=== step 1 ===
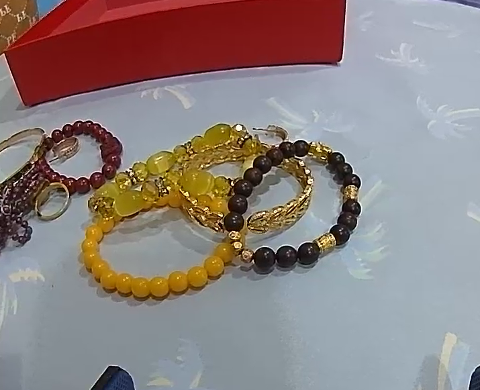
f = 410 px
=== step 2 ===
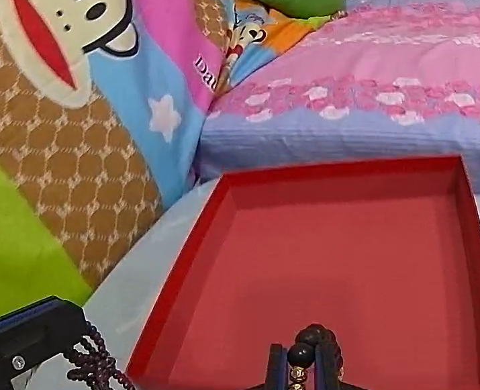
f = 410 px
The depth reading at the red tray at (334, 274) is 13.2 in.
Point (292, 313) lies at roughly 12.5 in from the camera.
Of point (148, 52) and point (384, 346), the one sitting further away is point (148, 52).
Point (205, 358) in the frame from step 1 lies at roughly 5.0 in from the camera.
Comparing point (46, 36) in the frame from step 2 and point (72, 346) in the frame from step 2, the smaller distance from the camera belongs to point (72, 346) in the frame from step 2.
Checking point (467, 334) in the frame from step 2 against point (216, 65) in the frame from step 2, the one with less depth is point (467, 334) in the frame from step 2.
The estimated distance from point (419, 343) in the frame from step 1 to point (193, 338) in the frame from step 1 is 3.0 in.
